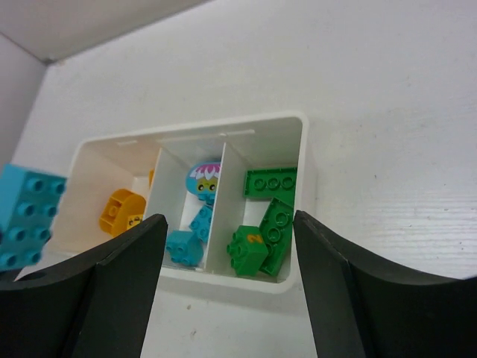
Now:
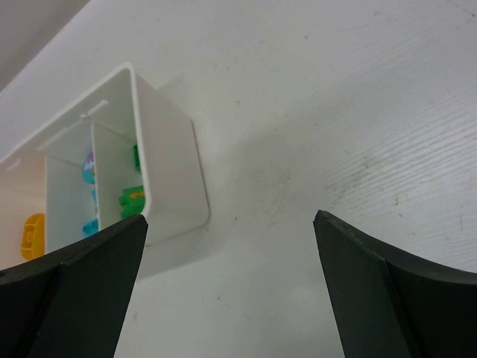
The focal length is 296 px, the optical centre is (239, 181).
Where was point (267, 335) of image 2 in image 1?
out of view
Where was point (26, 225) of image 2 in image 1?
[112, 198]
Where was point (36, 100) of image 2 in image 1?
[146, 68]
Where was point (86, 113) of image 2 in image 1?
[226, 133]
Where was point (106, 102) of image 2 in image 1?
[253, 132]
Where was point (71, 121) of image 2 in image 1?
[207, 133]
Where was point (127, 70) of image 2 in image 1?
[298, 120]
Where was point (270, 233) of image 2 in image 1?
hidden
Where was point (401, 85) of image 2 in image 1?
out of view
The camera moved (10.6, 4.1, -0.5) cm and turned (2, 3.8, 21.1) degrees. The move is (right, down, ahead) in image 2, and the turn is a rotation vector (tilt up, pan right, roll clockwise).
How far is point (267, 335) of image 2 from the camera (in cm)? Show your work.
Match in image 1: out of view, so can't triangulate
Estimated depth ≈ 23.8 cm
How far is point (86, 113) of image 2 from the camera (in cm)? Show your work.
Match in image 1: (226, 133)
Lens distortion: small
Corrected for the turn = (226, 133) rotated by (-2, -3.8, -21.1) degrees = (192, 155)
Disparity in x = 192 - 86 = 106 px
Pixels from centre = 192 - 239 = -47 px
Depth = (focal length · move right - pixels from centre · move ahead) / disparity = (296 · 10.6 - (-47) · (-0.5)) / 106 = (3137.6 - 23.5) / 106 = 3114.1 / 106 = 29.4 cm
